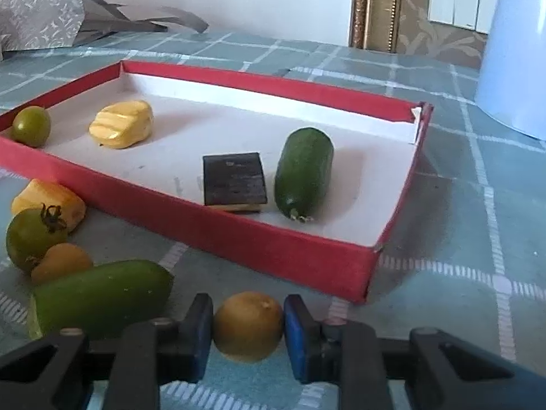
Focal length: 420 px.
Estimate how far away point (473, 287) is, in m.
0.20
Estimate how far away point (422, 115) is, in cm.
30.5
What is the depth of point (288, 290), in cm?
19.9
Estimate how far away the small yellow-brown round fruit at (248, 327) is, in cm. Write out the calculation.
True span ≈ 2.2 cm
Opposite edges: (248, 291), (248, 362)
Span in the image = 362 − 291 = 71 px
Depth = focal length × true span / span in the image = 420 × 2.2 / 71 = 13.0 cm
